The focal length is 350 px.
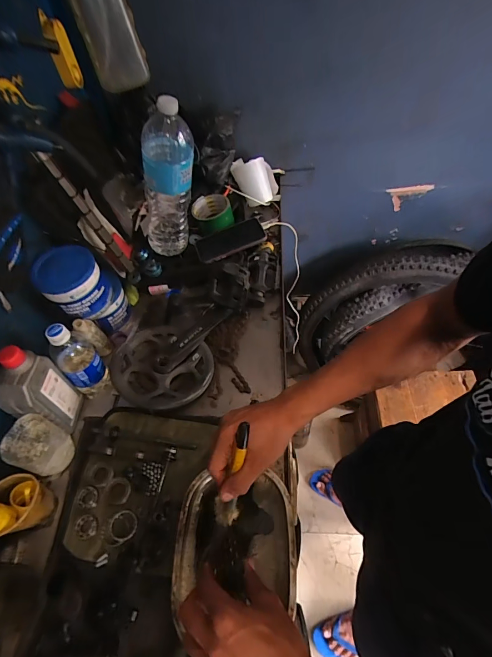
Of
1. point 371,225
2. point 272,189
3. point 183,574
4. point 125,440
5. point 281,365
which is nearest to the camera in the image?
point 183,574

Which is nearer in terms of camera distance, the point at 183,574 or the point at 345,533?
the point at 183,574

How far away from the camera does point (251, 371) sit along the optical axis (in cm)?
63.9

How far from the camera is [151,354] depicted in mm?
643

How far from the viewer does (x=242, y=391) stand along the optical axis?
2.040 feet

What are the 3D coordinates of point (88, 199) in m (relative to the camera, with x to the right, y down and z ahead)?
(-0.312, -0.255, 0.682)

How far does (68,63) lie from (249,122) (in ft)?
1.285

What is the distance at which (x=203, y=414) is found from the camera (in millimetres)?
601

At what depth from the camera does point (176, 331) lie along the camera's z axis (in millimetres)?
670

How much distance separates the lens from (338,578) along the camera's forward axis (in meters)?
1.125

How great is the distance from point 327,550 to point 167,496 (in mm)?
908

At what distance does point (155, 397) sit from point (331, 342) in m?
0.804

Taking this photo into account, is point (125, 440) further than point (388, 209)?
No

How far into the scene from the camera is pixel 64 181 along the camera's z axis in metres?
0.565

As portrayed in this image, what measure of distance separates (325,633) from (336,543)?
0.786ft

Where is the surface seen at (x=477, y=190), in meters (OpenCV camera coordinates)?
(0.670, -0.400, 1.000)

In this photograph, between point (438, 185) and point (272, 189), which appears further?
point (438, 185)

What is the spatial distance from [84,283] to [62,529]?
14.67 inches

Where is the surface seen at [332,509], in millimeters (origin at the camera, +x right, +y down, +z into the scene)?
(309, 645, 1228)

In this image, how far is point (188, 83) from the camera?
2.511 feet

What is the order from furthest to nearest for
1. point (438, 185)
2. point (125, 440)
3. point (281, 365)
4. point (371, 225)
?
point (371, 225) > point (438, 185) > point (281, 365) > point (125, 440)

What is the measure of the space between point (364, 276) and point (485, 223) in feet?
1.375

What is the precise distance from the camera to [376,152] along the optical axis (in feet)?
2.903
